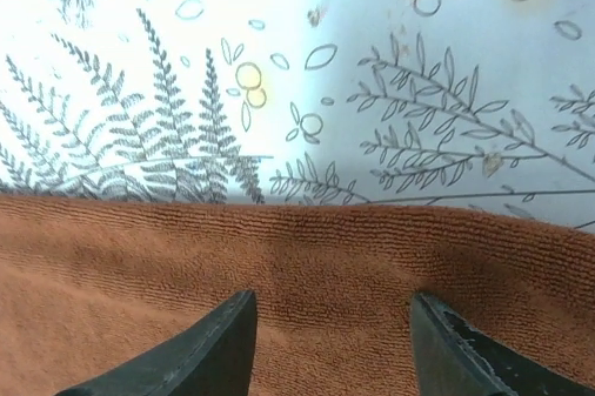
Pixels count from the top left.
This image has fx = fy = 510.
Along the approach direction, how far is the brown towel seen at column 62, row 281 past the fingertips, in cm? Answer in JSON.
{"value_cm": 4.3}
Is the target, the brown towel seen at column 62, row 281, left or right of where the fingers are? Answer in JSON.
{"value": "left"}
